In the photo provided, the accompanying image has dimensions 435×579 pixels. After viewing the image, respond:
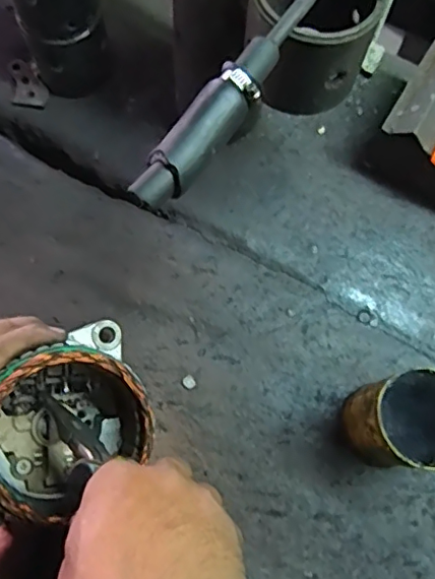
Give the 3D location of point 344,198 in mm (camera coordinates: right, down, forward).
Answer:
(130, -93, 587)

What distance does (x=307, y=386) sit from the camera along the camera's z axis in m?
0.529

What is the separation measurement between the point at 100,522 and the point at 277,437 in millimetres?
263

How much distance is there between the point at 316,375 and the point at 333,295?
0.081 metres

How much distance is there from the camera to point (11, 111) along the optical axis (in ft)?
2.028

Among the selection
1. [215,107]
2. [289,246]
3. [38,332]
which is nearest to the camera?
[215,107]

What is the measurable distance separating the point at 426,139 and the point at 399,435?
10.50 inches

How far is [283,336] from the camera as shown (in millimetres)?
542

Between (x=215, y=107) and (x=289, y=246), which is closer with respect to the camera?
(x=215, y=107)

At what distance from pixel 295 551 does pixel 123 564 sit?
10.85 inches

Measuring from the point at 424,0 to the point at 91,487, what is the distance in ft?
3.364

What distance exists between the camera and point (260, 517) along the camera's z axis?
496 millimetres

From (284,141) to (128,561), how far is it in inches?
18.00

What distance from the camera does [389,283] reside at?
0.558m

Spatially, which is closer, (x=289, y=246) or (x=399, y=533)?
(x=399, y=533)

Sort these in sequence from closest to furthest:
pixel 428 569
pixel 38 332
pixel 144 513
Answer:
1. pixel 144 513
2. pixel 38 332
3. pixel 428 569

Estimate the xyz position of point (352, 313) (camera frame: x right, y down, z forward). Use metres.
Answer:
(0.131, 0.023, 0.549)

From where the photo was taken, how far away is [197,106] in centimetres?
33.7

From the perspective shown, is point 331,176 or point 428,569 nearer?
point 428,569

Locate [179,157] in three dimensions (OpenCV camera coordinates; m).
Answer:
(-0.022, -0.075, 0.327)

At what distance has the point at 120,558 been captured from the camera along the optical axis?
0.852 feet

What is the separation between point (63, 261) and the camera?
569 mm

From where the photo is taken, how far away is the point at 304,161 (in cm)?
59.6
